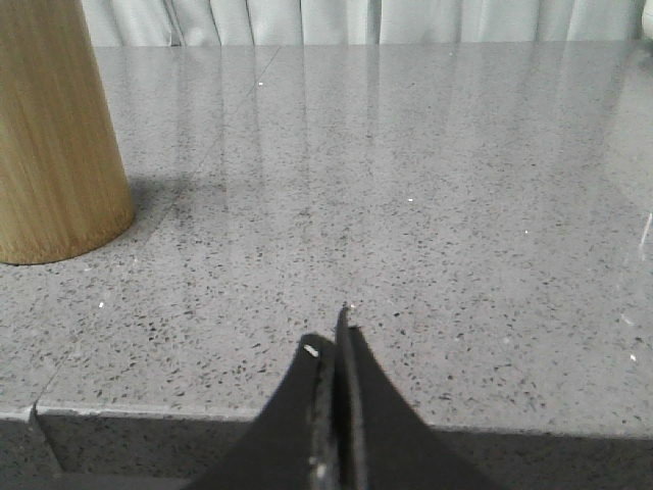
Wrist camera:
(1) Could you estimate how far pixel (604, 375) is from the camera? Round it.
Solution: 19 centimeters
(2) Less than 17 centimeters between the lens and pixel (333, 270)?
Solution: No
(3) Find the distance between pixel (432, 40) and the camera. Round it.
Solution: 71 centimeters
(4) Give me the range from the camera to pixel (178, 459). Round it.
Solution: 19 centimeters
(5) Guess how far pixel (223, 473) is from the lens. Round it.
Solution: 7 centimeters
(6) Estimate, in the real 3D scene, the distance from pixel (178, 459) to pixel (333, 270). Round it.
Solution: 11 centimeters
